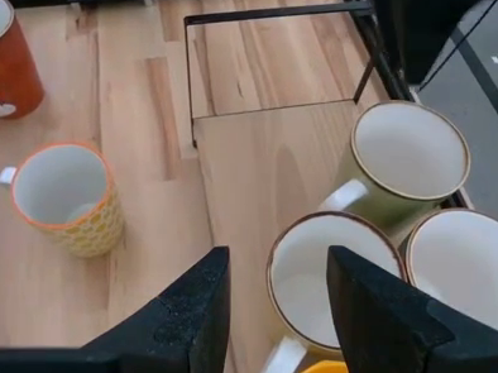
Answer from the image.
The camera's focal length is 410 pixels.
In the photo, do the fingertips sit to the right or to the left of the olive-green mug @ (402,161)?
left
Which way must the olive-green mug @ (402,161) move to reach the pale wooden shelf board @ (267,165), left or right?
left
